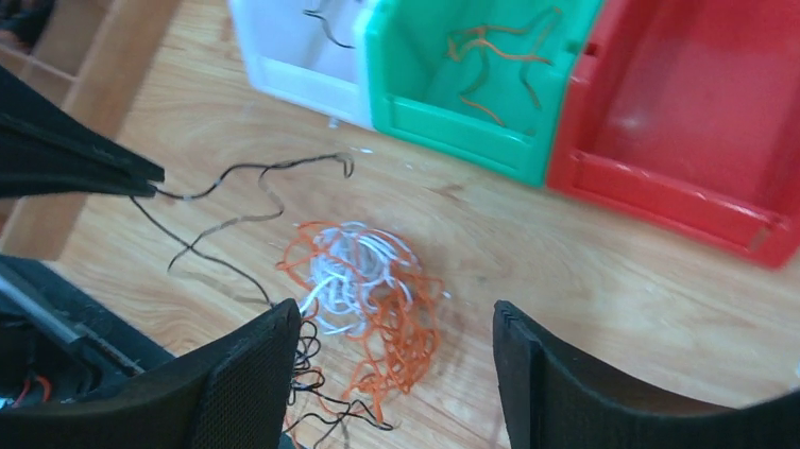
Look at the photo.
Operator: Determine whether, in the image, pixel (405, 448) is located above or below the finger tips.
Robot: below
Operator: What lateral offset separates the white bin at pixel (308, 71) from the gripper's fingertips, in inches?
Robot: 2.8 to the left
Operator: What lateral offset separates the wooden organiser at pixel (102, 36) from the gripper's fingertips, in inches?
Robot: 11.1 to the left
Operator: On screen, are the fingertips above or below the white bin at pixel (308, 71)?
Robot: below
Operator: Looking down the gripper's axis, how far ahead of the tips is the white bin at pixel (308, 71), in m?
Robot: 0.222
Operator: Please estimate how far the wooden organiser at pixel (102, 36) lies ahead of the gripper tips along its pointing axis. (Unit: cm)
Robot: 33.5
